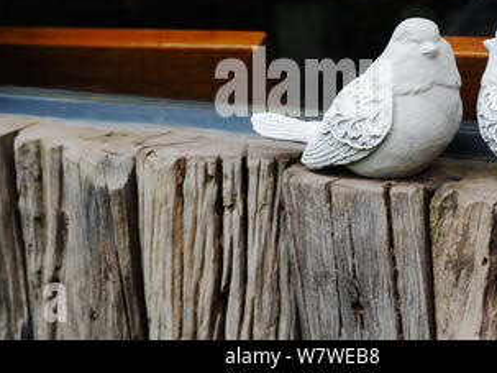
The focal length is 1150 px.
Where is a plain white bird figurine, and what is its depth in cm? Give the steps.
Pixel: (384, 110)
Edges: (302, 160), (456, 68)
Size in the image = sqrt((456 - 302)^2 + (160 - 68)^2) = 179 px
True size: about 10.9 cm
Depth = focal length * true size / size in the image = 1150 * 10.9 / 179 = 70.0 cm
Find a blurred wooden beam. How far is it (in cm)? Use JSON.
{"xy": [97, 59], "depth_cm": 87.8}
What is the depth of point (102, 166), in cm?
78.0
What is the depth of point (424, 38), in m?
0.694
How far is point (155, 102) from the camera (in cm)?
84.4
